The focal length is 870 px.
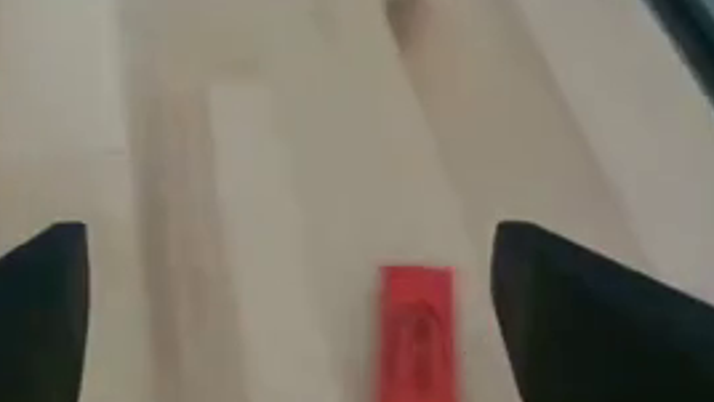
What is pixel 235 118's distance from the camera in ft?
0.881

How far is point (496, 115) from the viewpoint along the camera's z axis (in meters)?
0.277

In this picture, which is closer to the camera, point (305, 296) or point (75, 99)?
point (305, 296)

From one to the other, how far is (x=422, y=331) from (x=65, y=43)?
153mm

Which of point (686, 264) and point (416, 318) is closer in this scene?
point (416, 318)

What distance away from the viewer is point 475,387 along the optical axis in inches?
8.91

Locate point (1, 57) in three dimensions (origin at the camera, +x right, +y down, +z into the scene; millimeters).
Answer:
(-120, -48, 274)

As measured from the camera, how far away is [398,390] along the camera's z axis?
0.717 feet

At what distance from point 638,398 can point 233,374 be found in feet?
0.497

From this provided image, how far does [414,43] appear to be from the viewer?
0.961ft

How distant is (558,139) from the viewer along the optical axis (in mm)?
275

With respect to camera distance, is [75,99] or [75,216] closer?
[75,216]

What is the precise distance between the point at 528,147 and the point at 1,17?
7.17 inches

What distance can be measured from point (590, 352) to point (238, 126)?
0.189 m

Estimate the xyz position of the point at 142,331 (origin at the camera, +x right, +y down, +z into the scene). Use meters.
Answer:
(-0.057, 0.034, 0.225)

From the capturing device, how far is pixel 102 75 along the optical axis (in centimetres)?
27.3

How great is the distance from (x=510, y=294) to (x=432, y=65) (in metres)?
0.188

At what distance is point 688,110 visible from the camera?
285mm

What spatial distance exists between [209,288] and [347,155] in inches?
2.38

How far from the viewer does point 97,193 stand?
0.248 meters

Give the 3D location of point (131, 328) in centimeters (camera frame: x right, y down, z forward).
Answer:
(-6.0, 3.4, 22.6)
